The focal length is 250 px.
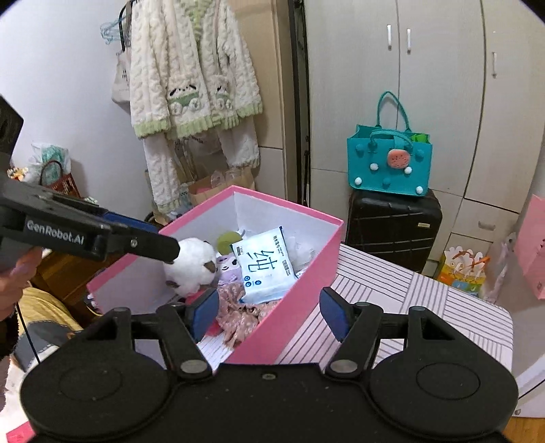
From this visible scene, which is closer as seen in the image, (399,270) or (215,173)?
(399,270)

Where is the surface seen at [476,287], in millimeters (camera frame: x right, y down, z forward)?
(993, 238, 888)

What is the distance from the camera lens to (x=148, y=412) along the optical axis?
0.124 feet

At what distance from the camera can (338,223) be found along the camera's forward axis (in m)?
0.330

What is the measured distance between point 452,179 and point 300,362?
975mm

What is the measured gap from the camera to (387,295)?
35.6 centimetres

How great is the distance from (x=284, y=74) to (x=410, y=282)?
1036 mm

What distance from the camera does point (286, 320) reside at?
267mm

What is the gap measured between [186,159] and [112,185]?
477mm

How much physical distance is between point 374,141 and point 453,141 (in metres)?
0.378

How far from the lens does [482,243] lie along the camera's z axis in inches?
35.21

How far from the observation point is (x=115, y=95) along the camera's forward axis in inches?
40.22

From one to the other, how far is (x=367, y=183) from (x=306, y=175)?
336mm

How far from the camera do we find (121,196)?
132.5 centimetres

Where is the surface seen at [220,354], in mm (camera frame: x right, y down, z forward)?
(-61, 149, 296)

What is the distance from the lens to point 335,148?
0.974 metres

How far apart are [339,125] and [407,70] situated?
0.364 meters

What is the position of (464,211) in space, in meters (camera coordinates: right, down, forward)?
(0.860, -0.112, 0.867)

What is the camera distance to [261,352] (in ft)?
0.793

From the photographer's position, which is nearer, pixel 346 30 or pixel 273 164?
pixel 346 30

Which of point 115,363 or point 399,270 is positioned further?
point 399,270

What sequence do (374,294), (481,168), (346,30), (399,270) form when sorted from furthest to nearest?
(481,168)
(346,30)
(399,270)
(374,294)

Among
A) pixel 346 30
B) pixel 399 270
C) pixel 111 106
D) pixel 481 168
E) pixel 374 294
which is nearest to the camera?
pixel 374 294
